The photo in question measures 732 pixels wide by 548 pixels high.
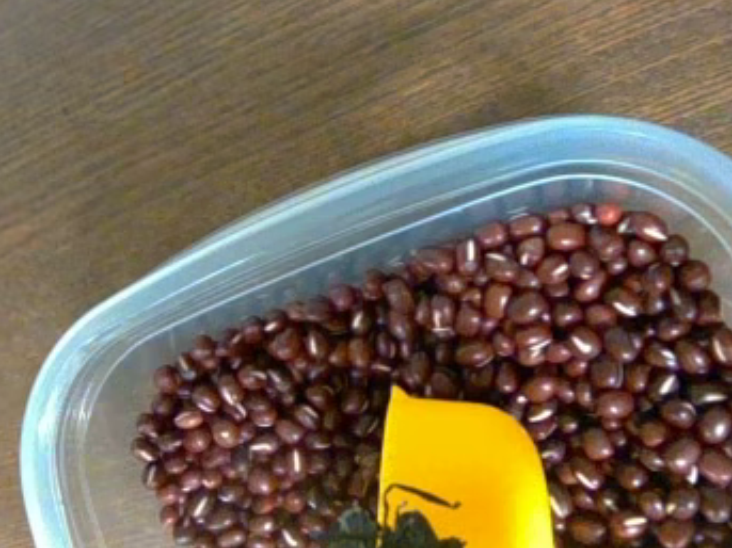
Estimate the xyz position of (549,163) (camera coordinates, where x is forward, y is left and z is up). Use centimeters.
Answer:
(11.4, -3.1, 1.8)

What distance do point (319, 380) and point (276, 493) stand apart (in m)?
0.029

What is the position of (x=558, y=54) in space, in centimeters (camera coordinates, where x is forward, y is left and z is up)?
(18.5, -5.2, 5.9)

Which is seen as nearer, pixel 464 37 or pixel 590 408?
pixel 590 408

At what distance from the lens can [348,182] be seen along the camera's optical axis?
0.127 meters

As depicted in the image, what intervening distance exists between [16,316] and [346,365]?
0.147 metres

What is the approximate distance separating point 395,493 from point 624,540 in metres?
0.058

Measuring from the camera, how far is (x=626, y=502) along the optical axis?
0.141m

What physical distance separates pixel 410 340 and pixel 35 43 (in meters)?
0.178

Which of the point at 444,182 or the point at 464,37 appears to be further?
the point at 464,37

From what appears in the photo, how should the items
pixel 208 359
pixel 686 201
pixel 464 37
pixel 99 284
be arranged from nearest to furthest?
pixel 686 201
pixel 208 359
pixel 464 37
pixel 99 284

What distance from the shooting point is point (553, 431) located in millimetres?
146

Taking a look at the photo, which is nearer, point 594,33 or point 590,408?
point 590,408

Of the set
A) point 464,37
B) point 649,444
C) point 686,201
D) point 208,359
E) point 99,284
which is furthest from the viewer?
point 99,284

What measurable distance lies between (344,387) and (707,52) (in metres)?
0.124

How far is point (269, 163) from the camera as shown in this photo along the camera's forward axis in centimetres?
21.3

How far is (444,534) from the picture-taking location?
111 mm

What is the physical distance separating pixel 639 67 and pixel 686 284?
0.073 meters

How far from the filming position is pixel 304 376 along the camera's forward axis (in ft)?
0.523

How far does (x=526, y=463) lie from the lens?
12.0cm

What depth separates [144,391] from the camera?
0.542 ft

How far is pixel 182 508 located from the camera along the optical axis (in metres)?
0.169

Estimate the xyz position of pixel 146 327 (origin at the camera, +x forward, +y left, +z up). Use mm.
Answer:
(145, 45, -11)
